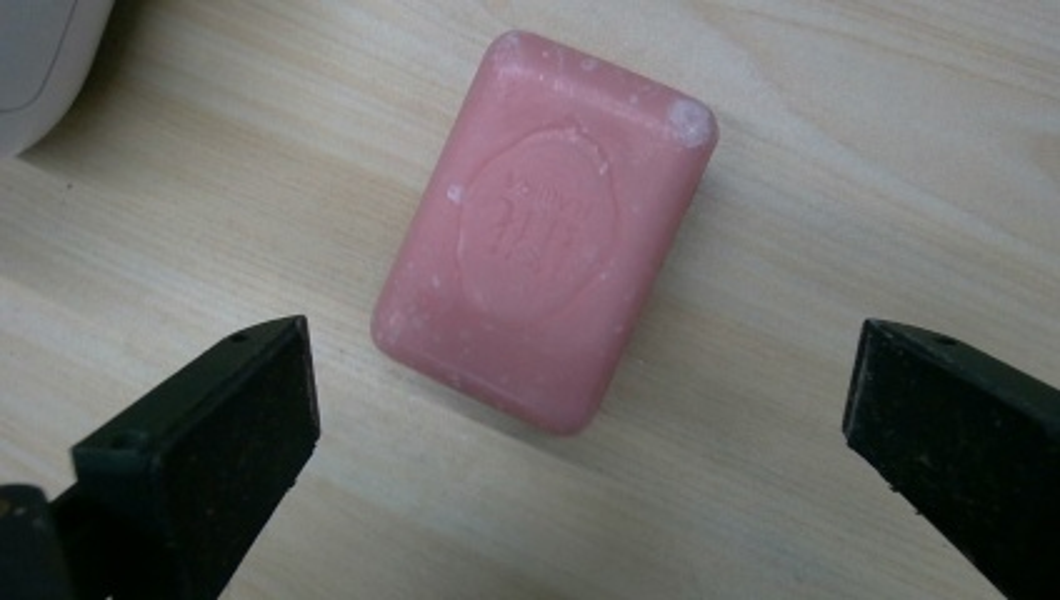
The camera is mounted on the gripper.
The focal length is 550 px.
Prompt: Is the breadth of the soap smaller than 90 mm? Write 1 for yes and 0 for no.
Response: 1

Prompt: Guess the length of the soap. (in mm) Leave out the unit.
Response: 75

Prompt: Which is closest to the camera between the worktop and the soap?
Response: soap

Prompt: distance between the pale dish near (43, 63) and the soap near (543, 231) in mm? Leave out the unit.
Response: 116

